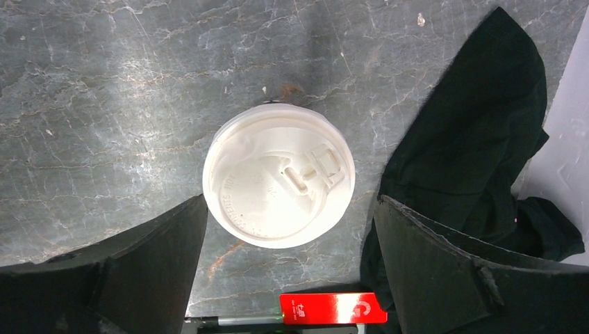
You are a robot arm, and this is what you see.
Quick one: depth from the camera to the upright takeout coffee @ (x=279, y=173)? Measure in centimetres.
16.6
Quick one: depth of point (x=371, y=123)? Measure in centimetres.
28.2
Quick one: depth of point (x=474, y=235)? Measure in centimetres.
28.0
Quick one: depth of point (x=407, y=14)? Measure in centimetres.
24.8
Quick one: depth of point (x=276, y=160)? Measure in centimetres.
16.2
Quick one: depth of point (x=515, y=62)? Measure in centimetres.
25.7
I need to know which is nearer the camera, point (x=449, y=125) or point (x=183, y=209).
point (x=183, y=209)
